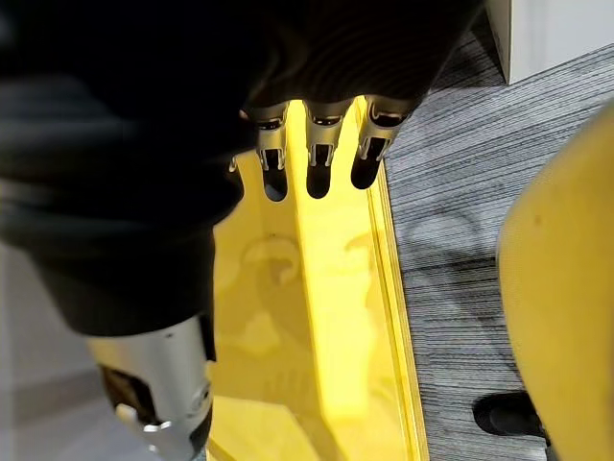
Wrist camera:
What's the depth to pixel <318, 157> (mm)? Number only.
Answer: 146
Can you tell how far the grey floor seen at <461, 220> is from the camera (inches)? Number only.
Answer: 21.2
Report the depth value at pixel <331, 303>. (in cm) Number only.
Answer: 44.0
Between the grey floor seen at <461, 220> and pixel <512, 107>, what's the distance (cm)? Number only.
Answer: 20.4
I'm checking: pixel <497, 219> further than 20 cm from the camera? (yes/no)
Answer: yes
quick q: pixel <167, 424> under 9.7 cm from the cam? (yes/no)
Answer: yes
